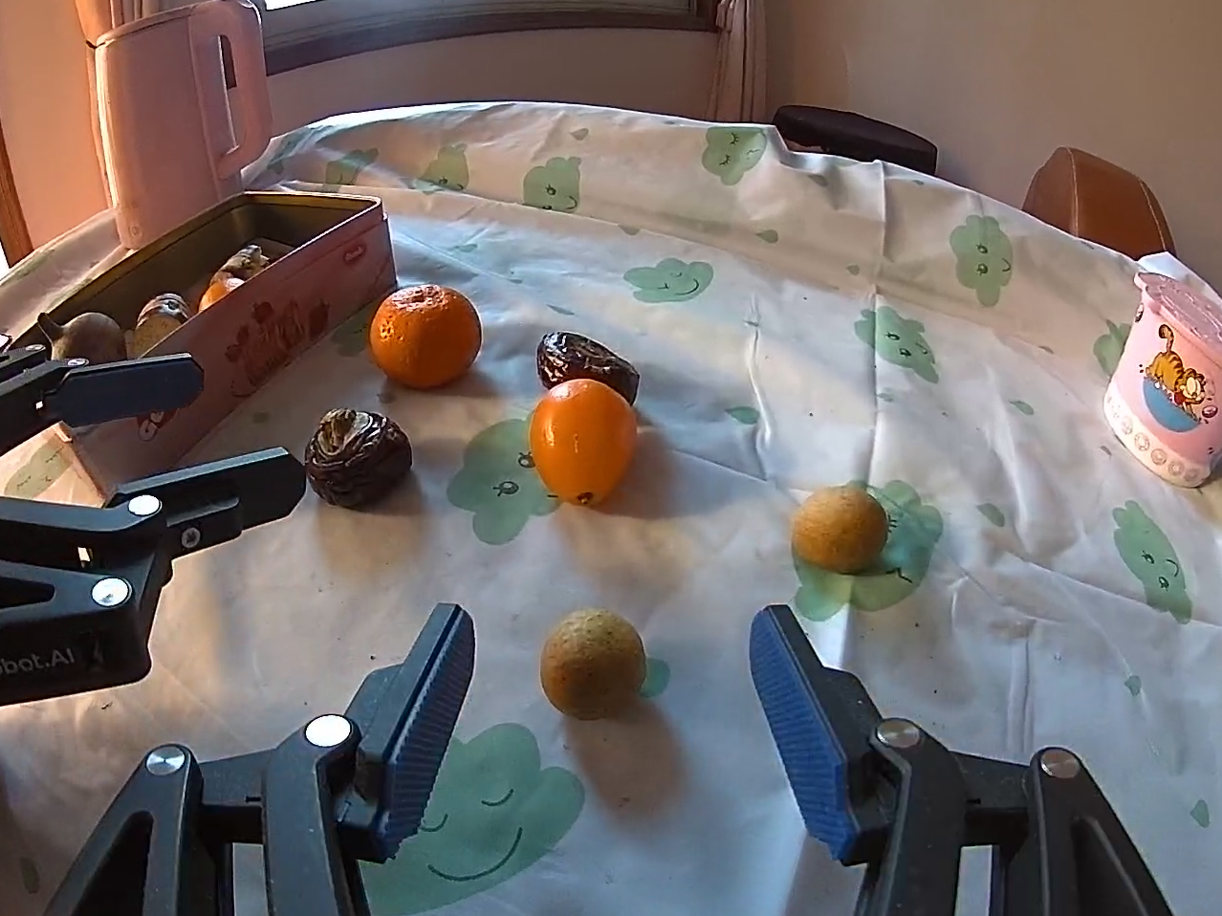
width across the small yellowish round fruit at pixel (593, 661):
2.5 centimetres.
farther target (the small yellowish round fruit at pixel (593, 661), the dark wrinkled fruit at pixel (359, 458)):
The dark wrinkled fruit.
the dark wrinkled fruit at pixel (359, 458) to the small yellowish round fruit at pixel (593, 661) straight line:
10.0 centimetres.
